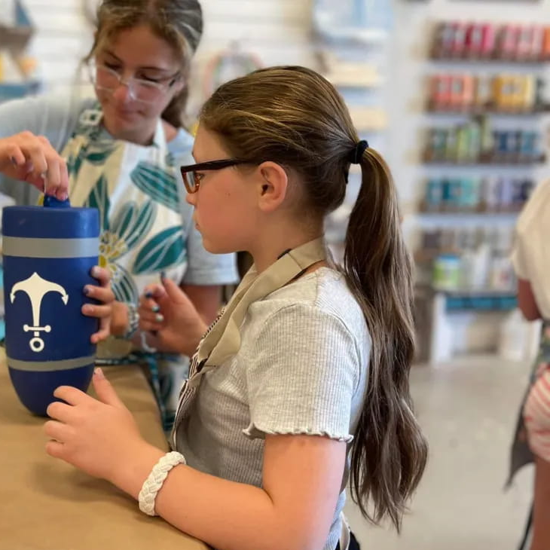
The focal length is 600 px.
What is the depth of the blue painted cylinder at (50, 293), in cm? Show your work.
Endpoints: (46, 197), (46, 415)
Real size: about 31.5 cm
Size in pixels = 415 - 197 = 218 px
Distance from the camera = focal length * real size / size in pixels = 600 * 31.5 / 218 = 86.7 cm
